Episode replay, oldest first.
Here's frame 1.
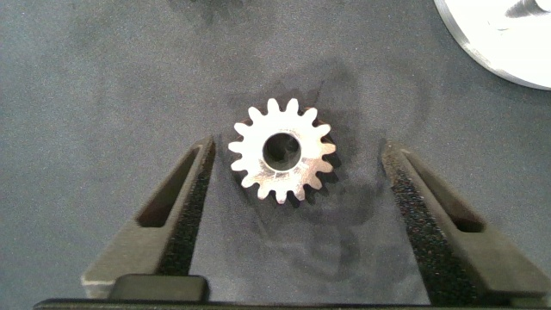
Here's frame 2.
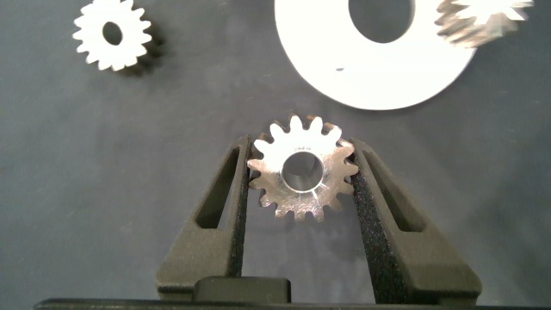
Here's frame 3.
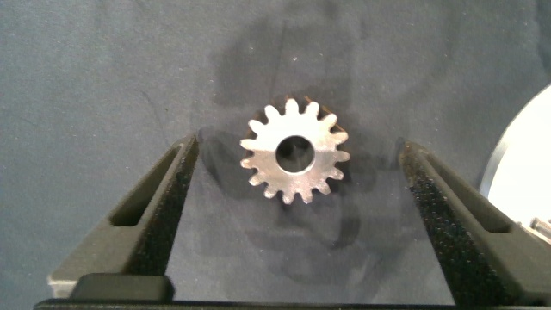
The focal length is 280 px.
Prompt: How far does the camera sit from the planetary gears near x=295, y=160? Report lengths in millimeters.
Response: 131

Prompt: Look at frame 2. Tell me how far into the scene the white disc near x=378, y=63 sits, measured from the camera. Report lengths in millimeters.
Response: 183

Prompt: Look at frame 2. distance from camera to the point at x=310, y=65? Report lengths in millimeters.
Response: 183

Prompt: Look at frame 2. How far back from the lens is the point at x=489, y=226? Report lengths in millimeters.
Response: 206

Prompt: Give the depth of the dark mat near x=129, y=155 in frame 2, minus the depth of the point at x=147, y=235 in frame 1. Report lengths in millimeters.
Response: 118

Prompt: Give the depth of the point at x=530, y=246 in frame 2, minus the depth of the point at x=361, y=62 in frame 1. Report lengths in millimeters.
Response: 82

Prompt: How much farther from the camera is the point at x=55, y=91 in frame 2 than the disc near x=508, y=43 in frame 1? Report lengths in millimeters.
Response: 70

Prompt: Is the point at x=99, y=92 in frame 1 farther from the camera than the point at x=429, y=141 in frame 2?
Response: No.

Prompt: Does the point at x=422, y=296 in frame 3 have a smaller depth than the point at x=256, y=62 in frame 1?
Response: No.

